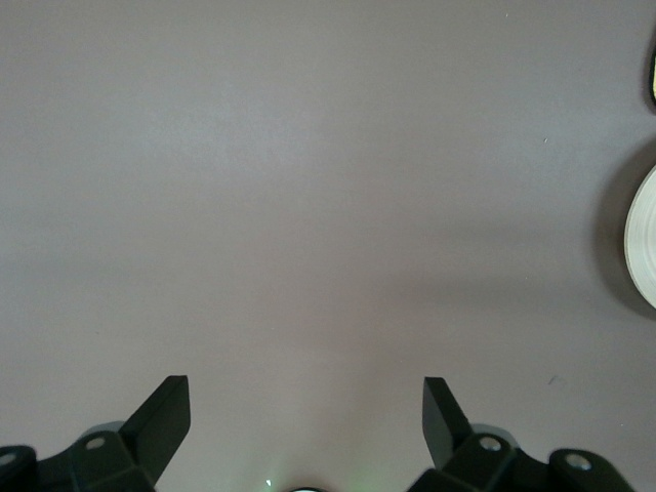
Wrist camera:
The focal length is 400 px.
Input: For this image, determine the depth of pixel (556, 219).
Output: 593 mm
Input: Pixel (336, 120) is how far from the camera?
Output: 586 mm
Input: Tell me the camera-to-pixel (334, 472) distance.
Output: 699 mm
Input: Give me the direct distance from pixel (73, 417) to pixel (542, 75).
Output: 958 mm
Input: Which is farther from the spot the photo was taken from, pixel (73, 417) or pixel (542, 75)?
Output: pixel (73, 417)
